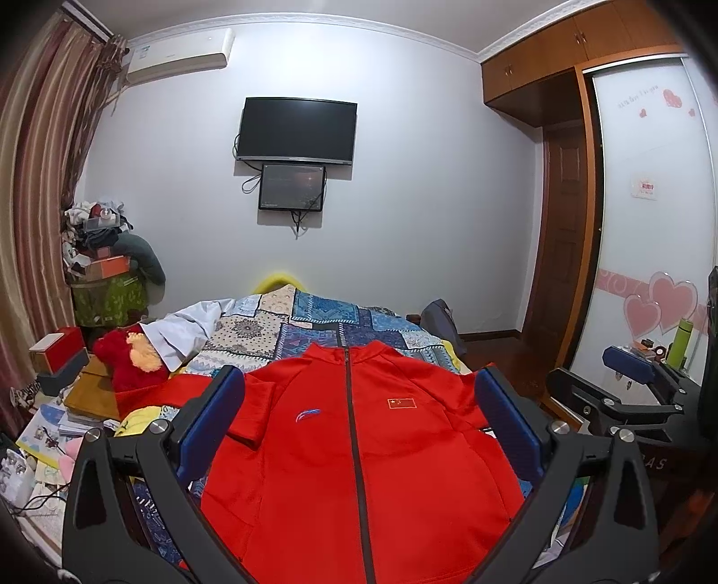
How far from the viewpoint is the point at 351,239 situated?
1.844 m

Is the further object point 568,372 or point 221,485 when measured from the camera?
point 221,485

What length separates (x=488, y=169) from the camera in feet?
6.345

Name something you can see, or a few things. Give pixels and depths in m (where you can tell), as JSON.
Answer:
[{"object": "red plush toy", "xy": [130, 360], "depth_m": 0.528}, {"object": "red zip-up jacket", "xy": [359, 449], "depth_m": 0.422}, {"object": "blue patchwork quilt", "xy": [314, 324], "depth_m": 1.010}, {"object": "wardrobe", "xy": [650, 202]}]

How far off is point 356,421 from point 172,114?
7.032ft

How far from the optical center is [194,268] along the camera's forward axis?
163.8cm

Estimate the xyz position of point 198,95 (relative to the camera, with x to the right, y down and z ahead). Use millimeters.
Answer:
(-1127, -1356, 1322)

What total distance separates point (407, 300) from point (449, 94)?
170.6 cm

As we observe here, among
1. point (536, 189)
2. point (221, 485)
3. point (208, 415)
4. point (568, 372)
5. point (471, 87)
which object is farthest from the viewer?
point (536, 189)

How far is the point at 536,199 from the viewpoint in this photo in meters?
2.098

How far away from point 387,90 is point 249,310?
1758 mm

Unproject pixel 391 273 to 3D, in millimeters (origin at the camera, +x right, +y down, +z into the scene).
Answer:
(231, -120, 1971)

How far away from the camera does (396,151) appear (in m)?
1.747

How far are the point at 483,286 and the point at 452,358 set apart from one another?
158.7 centimetres

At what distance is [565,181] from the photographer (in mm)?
1740

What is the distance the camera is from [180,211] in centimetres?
151.9

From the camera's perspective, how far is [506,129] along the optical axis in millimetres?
1884
